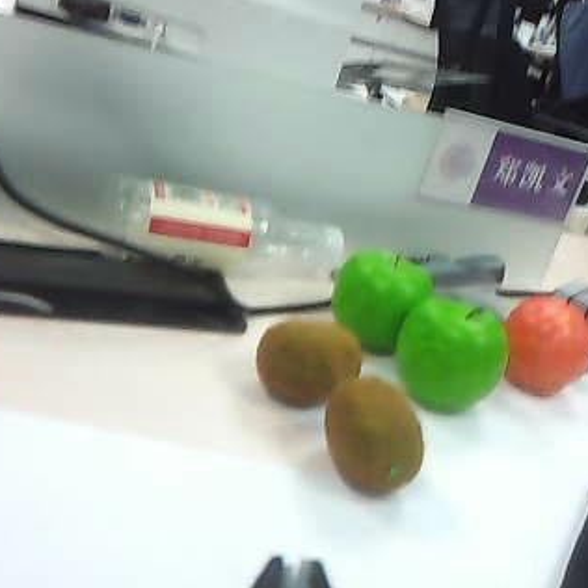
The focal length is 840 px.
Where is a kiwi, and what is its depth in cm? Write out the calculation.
Pixel: (306, 354)
Edges: (257, 363), (360, 363)
Size in the image = 360 − 257 = 103 px
True size ≈ 6.7 cm
Distance = focal length × true size ÷ size in the image = 840 × 6.7 ÷ 103 = 54.6 cm
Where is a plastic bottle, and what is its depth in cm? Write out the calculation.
Pixel: (222, 231)
Edges: (220, 268), (235, 195)
Size in the image = √((235 − 220)² + (268 − 195)²) = 75 px
True size ≈ 6.1 cm
Distance = focal length × true size ÷ size in the image = 840 × 6.1 ÷ 75 = 68.3 cm
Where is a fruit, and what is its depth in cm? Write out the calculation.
Pixel: (371, 423)
Edges: (355, 380), (392, 490)
Size in the image = √((392 − 355)² + (490 − 380)²) = 116 px
True size ≈ 6.5 cm
Distance = focal length × true size ÷ size in the image = 840 × 6.5 ÷ 116 = 47.1 cm
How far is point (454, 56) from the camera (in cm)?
233.2
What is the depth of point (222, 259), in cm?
68.6
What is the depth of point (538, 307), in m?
0.67
